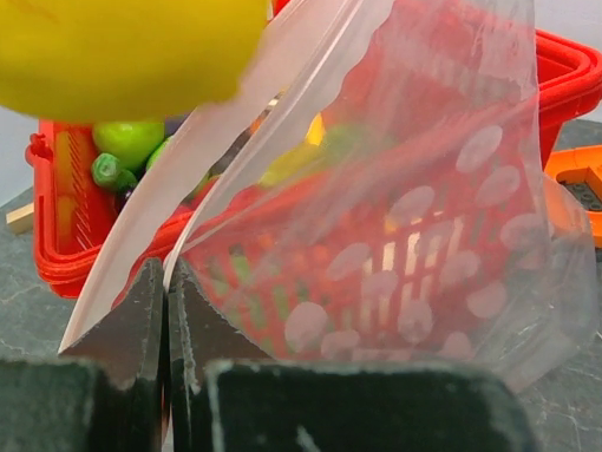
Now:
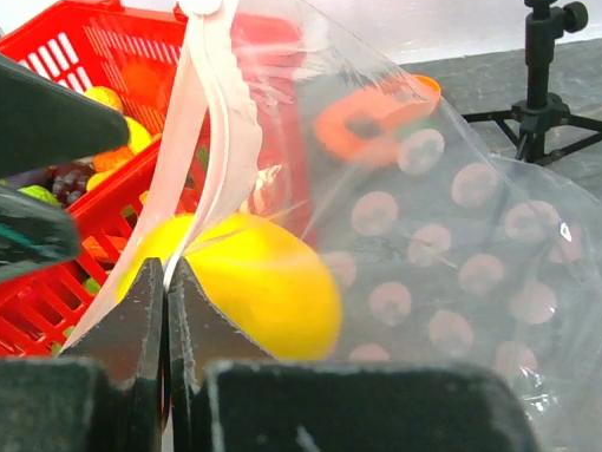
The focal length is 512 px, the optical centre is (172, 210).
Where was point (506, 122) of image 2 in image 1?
out of view
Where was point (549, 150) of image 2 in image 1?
out of view
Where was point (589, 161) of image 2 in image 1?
out of view
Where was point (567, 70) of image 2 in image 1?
out of view
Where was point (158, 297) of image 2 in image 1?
on the gripper
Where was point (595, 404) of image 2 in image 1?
out of view
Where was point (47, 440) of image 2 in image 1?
on the gripper
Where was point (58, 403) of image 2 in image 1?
on the gripper
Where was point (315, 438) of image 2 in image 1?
on the gripper
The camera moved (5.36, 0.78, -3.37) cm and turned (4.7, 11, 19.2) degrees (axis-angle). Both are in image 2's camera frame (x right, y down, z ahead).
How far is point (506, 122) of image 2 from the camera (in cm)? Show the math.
Match in image 1: out of view, so can't triangulate
Depth by eye ≈ 49.3 cm
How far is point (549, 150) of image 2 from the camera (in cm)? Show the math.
Match in image 1: out of view, so can't triangulate
Depth by eye ≈ 45.9 cm
